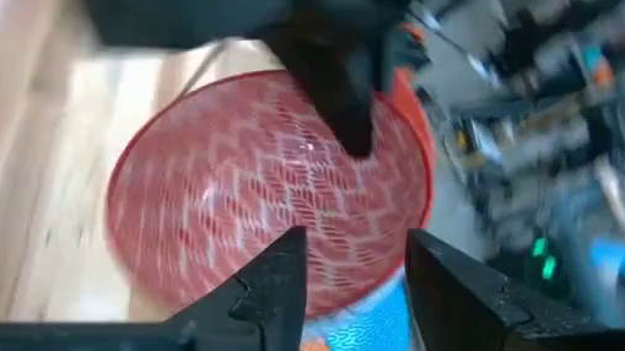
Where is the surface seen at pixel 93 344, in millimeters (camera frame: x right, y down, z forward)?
(-19, 15, 35)

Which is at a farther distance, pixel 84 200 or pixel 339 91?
pixel 84 200

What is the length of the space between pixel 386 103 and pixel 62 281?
372mm

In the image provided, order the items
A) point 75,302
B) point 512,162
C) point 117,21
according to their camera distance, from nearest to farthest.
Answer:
1. point 117,21
2. point 75,302
3. point 512,162

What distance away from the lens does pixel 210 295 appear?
0.069 meters

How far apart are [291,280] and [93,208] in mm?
433

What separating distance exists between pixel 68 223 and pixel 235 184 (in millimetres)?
303

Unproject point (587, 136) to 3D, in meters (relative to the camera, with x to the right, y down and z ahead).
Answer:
(1.754, -0.247, 2.483)

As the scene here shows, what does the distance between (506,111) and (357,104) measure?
3.026 metres

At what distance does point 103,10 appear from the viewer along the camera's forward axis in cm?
9.8

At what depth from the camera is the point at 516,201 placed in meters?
2.673

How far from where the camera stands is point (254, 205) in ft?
0.671

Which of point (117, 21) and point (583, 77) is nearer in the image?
point (117, 21)

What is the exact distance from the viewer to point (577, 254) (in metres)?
2.301

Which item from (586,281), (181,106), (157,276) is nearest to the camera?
(157,276)

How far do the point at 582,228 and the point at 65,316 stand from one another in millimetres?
2695

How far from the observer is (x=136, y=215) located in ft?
0.598

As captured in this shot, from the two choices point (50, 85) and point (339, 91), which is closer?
point (339, 91)

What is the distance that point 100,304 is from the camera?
40.2cm

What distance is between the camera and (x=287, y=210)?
0.658 ft

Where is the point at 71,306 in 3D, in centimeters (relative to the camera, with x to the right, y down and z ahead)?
(-23.4, 12.7, 38.6)

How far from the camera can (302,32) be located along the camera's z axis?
6.54 inches

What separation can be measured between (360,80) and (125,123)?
16.73 inches
